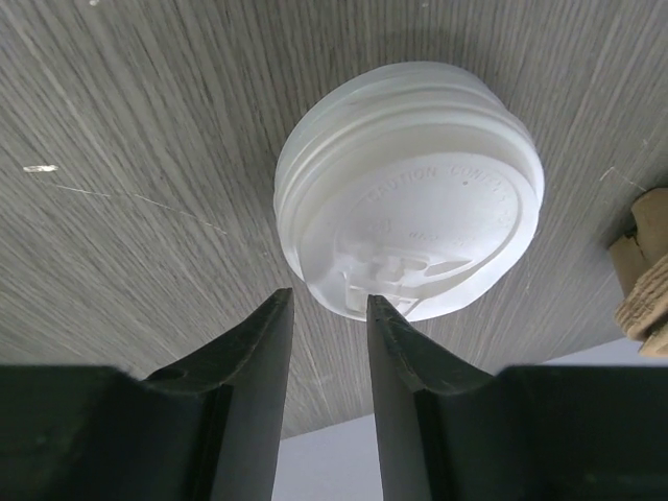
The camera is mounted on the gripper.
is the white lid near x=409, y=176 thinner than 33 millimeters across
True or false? false
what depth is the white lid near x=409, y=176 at About 110 millimeters.
